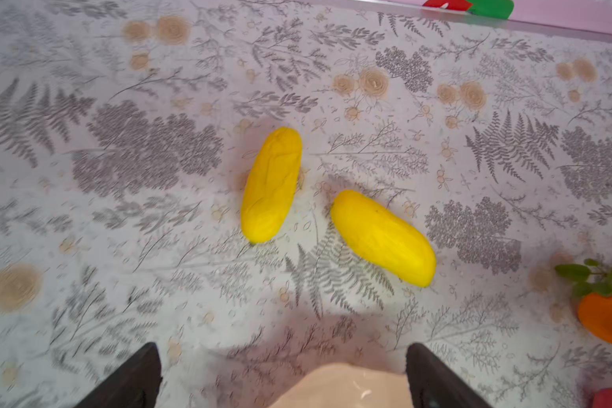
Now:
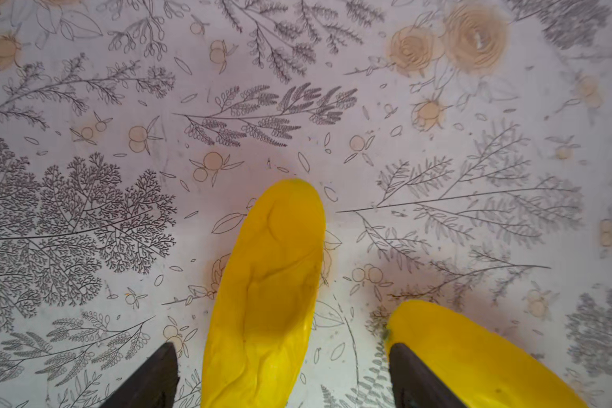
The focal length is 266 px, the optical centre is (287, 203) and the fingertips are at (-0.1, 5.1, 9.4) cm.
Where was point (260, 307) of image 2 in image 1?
[273, 169]
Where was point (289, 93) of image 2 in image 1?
[285, 96]
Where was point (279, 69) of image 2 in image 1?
[280, 85]
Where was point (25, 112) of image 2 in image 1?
[147, 90]
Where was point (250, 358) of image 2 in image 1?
[266, 191]
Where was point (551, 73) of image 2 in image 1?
[409, 102]
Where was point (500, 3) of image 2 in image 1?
[384, 70]
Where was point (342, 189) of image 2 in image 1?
[310, 143]
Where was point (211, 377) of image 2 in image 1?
[247, 199]
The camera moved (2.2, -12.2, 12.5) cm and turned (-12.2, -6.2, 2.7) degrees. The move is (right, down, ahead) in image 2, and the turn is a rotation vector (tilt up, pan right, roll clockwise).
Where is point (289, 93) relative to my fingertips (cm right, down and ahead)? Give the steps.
Match in image 1: (285, 96)
Lens distortion: small, but non-square pixels can throw off triangulation
Depth by eye ≈ 15.6 cm
Right of the camera ≈ 0.1 cm
Down from the camera ≈ -6.1 cm
From the fingertips = (right, down, depth) − fingertips = (0.1, -6.1, 15.6) − (-0.1, 5.1, 9.4) = (0.2, -11.2, 6.2) cm
Between the fingers? no
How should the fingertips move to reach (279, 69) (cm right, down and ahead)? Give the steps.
Match in image 1: (280, 85)
Lens distortion: small, but non-square pixels can throw off triangulation
Depth by eye ≈ 15.5 cm
Right of the camera ≈ -0.5 cm
Down from the camera ≈ -7.3 cm
From the fingertips = (right, down, depth) − fingertips = (-0.5, -7.3, 15.5) − (-0.1, 5.1, 9.4) = (-0.4, -12.4, 6.1) cm
Between the fingers? no
